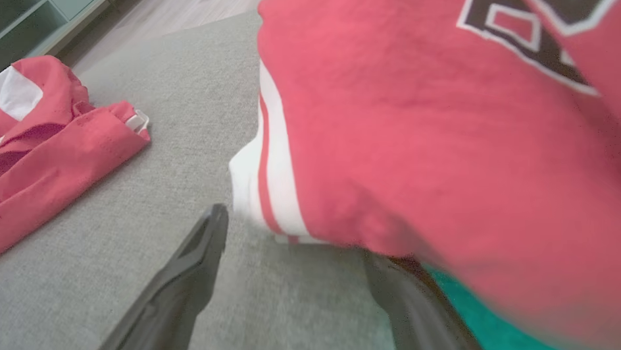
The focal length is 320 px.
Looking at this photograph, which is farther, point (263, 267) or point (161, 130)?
point (161, 130)

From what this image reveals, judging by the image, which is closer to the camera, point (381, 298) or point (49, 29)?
point (381, 298)

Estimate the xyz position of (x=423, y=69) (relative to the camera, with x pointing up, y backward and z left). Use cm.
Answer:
(3.0, -9.6, -3.2)

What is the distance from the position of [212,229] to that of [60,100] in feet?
0.664

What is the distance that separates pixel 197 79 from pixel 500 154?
20.0 centimetres

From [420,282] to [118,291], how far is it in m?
0.120

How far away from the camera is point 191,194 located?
0.146m

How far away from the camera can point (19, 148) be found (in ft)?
0.626

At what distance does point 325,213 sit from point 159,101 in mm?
191

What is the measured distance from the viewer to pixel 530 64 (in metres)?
0.088

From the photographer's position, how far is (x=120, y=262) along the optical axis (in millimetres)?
137

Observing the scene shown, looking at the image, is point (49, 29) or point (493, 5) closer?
point (493, 5)

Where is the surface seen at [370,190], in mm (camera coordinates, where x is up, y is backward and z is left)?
(-4, -76, -14)

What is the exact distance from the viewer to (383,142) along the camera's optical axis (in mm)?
84

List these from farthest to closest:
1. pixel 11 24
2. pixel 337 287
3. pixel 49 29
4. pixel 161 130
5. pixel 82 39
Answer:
1. pixel 82 39
2. pixel 49 29
3. pixel 11 24
4. pixel 161 130
5. pixel 337 287

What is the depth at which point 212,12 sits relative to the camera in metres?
1.457

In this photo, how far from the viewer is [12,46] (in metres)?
1.595

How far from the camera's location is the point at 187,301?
0.244 feet

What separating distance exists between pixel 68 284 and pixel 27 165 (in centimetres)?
8.5

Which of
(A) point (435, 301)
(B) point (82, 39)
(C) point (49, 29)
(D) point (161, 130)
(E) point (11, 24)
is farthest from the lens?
(B) point (82, 39)

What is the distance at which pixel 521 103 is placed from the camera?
3.31 inches

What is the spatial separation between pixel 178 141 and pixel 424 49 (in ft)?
0.443

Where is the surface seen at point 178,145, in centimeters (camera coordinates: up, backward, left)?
(1.6, -17.6, 7.3)
